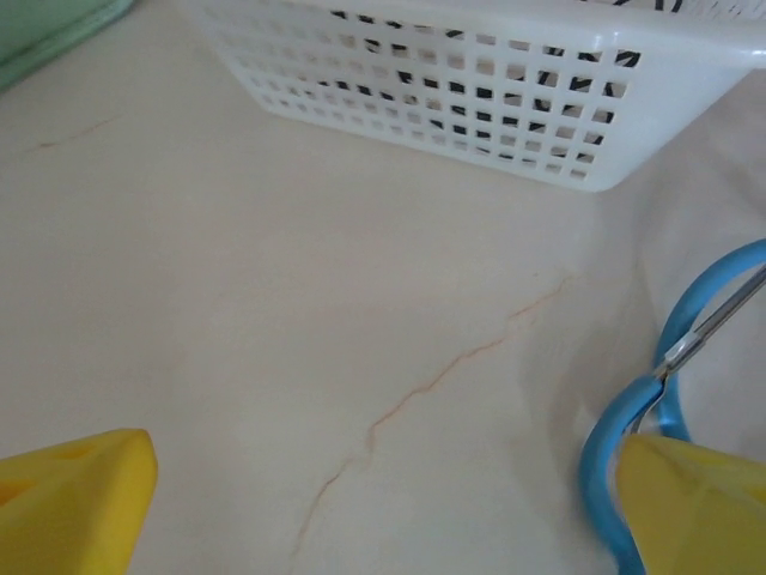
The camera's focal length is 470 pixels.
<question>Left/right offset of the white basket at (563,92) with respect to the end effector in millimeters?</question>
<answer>56 millimeters right</answer>
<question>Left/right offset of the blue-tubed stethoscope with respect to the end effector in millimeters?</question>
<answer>93 millimeters right</answer>
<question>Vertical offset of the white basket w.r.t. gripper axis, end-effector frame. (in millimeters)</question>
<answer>61 millimeters up</answer>
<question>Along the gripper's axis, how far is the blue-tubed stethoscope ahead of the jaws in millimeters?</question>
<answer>around 61 millimeters</answer>
